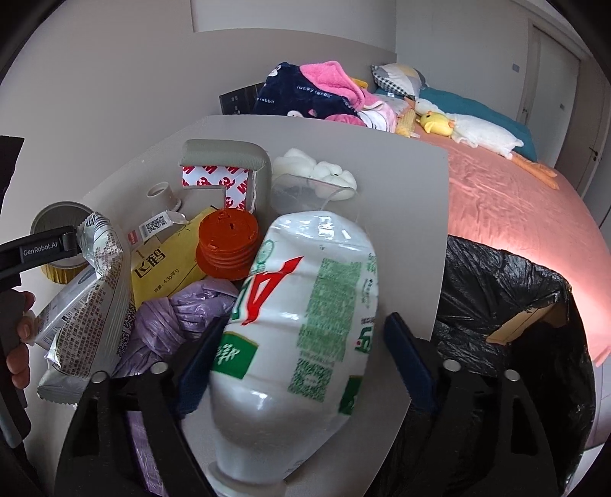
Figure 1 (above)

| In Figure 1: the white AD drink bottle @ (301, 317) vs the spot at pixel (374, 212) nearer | The white AD drink bottle @ (301, 317). |
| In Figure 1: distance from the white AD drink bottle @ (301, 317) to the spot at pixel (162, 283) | 9.5 cm. |
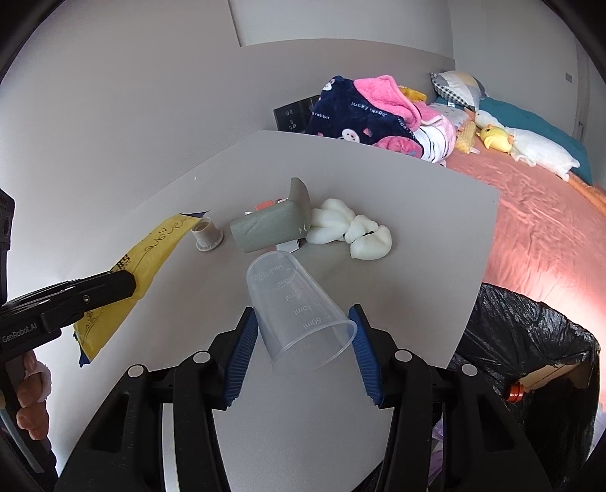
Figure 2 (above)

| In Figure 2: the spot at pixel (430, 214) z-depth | 21.0 cm. |
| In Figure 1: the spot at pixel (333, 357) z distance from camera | 8.0 cm. |
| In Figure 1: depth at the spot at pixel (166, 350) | 9.6 cm. |
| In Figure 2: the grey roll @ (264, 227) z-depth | 17.3 cm. |
